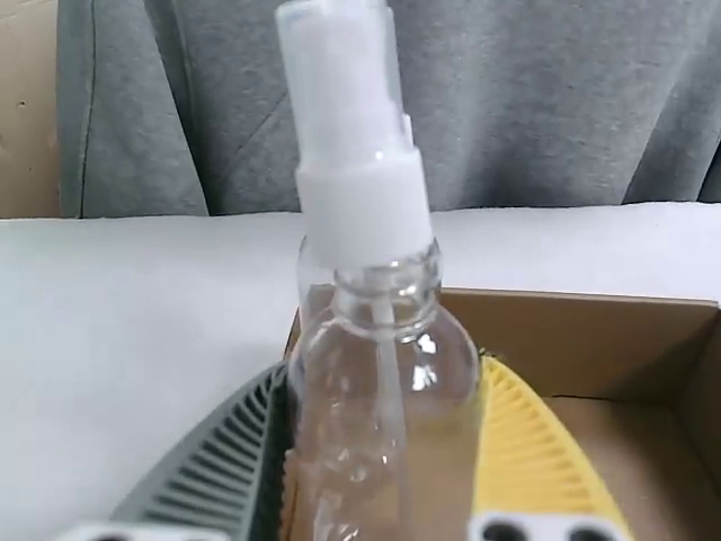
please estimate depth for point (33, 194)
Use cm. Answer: approx. 105.3 cm
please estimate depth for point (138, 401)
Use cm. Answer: approx. 23.7 cm
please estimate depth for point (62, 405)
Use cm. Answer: approx. 23.6 cm
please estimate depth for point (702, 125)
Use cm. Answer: approx. 38.8 cm
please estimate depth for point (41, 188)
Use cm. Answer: approx. 106.3 cm
